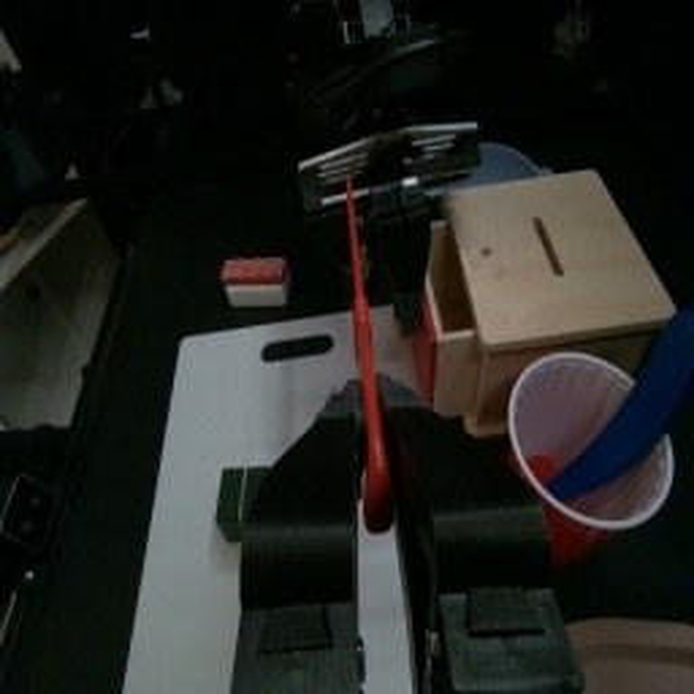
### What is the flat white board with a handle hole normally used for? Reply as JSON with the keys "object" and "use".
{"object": "cutting board", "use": "chopping and slicing food on"}

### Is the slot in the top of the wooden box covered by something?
No, it is uncovered.

### What's the distance to the surface at x=153, y=264 from the camera position, in cm? A rough figure will do.
54

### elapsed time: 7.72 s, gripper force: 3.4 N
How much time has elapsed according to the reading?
The elapsed time is 7.72 s.

### what is distance of the point @ x=231, y=500 to the camera
I need it in cm. A rough figure will do.
35

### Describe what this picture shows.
A black robot gripper holds a long, thin red object above a dark table with a white board, a wooden box, a cup with a blue object in it and a few small blocks.

### Tell me the distance between the point @ x=231, y=500 and the surface at x=302, y=391. I need it in cm. A rough figure will do.
11

